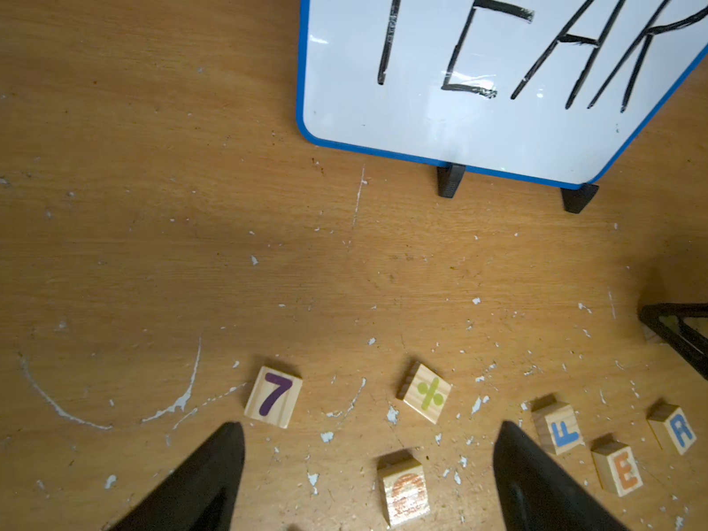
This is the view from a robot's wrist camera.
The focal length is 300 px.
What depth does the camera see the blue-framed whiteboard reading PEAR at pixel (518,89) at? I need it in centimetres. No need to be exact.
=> 23 centimetres
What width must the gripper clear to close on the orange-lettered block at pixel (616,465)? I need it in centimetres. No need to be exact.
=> 3 centimetres
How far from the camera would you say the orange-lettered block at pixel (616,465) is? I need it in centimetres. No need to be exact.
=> 25 centimetres
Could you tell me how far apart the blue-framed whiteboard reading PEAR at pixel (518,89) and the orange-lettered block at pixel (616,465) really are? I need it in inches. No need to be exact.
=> 12 inches
